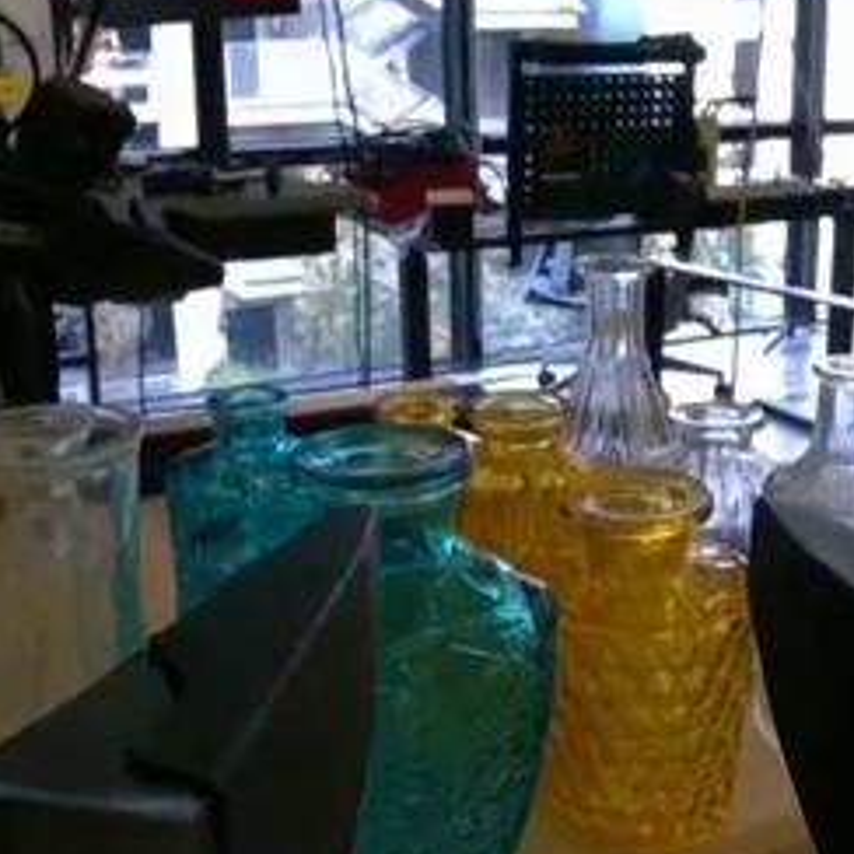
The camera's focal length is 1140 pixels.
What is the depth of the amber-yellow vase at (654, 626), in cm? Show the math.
Actual size ≈ 10.9 cm
Endpoints: (642, 853), (663, 473)
Size in pixels = √((663 − 642)² + (853 − 473)²) = 381 px
Depth = focal length × actual size ÷ size in pixels = 1140 × 10.9 ÷ 381 = 32.6 cm
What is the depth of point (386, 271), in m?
3.053
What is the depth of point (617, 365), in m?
0.459
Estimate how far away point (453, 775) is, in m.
0.276
